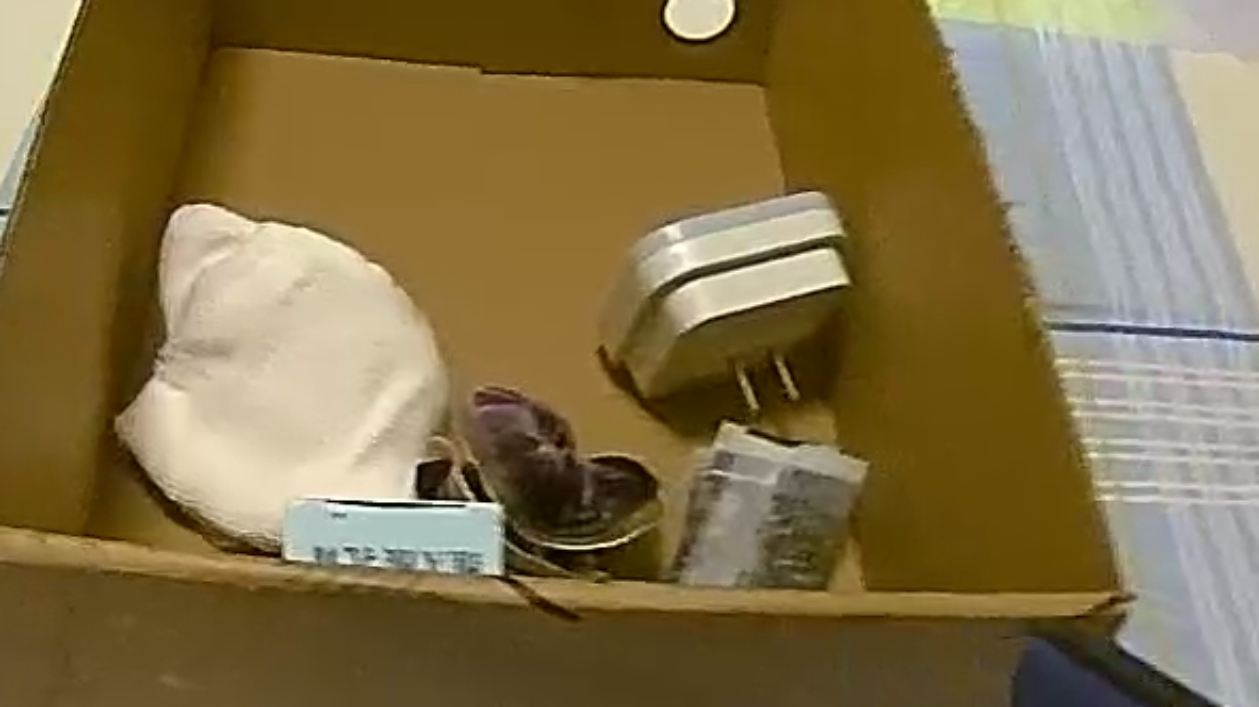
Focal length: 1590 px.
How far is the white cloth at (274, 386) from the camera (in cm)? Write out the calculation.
Real size ≈ 7.9 cm
Endpoints: (155, 357), (440, 428)
Size in pixels = sqrt((440 - 155)^2 + (428 - 357)^2) = 294 px
Distance = focal length * real size / size in pixels = 1590 * 7.9 / 294 = 42.7 cm
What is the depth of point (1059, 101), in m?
0.607
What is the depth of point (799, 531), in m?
0.405
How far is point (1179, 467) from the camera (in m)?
0.467
